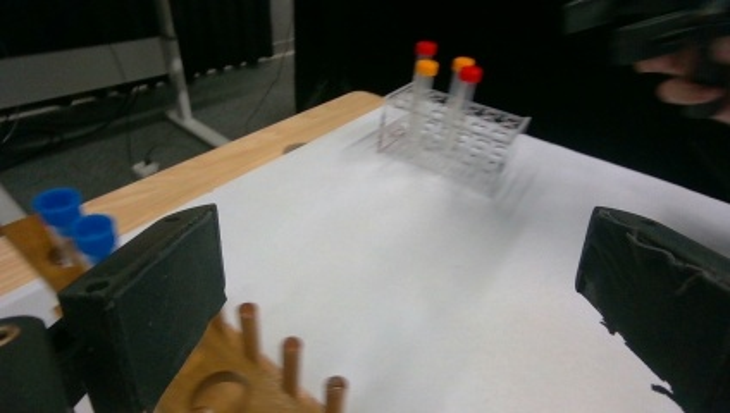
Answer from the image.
### Work out which of the spot at pixel column 155, row 33 and the spot at pixel column 498, row 92 is closer to the camera.
the spot at pixel column 498, row 92

### Work out which of the spot at pixel column 131, row 155 and the spot at pixel column 291, row 258 is closer to the camera.
the spot at pixel column 291, row 258

### Work out which of the spot at pixel column 379, row 341 and the spot at pixel column 383, row 69 is closer to the camera.
the spot at pixel column 379, row 341

### Estimate the camera's range to the spot at pixel column 100, row 152. Answer in centimetres. Roughly is fine. Write numbers in words.
one hundred fifty-two centimetres

### Measure the straight-line distance from the spot at pixel column 498, row 92 to the spot at pixel column 100, row 152. Answer in centimetres. Roughly is fine. Write numbers in words.
one hundred fifty-four centimetres

### What distance separates the spot at pixel column 291, row 258 from the spot at pixel column 379, row 341, in centimetres? Roughly is fine. Write numbers in words.
ten centimetres

